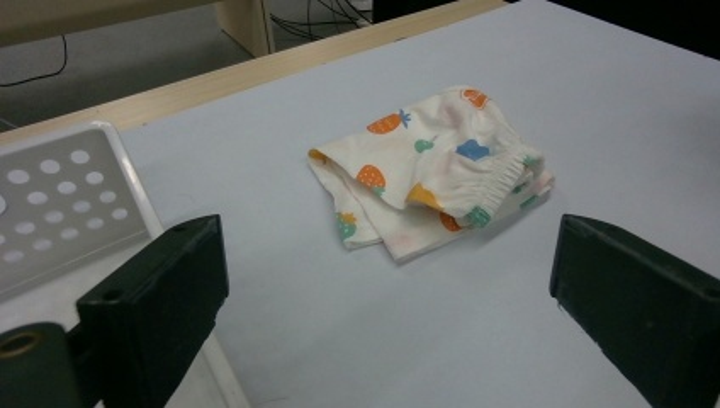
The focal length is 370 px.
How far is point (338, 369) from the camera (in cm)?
19.4
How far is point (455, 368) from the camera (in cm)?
19.6
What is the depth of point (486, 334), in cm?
21.0
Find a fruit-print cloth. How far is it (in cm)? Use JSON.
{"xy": [438, 170], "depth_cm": 26.4}
